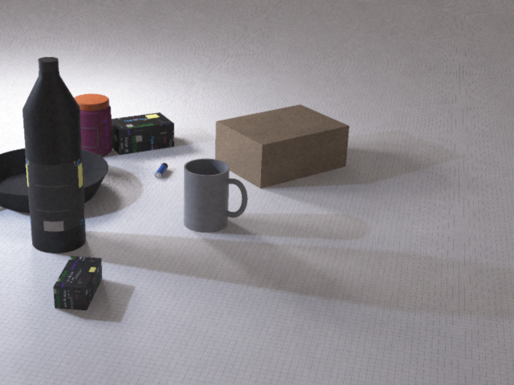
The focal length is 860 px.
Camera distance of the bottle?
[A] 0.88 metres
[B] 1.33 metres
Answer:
B
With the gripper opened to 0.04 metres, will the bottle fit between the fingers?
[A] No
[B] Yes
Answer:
A
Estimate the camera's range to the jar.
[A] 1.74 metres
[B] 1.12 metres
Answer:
A
